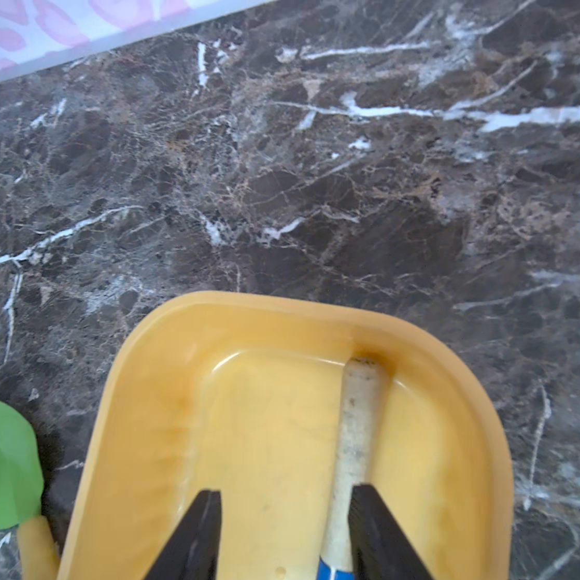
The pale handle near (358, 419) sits 3.0 inches from the gripper's fingertips.
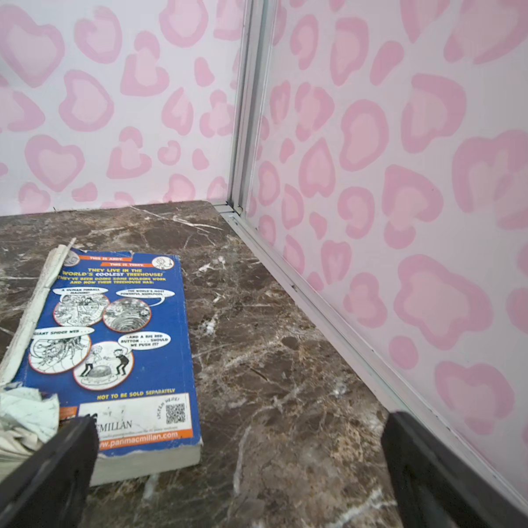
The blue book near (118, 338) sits 6.3 inches from the gripper's fingertips.
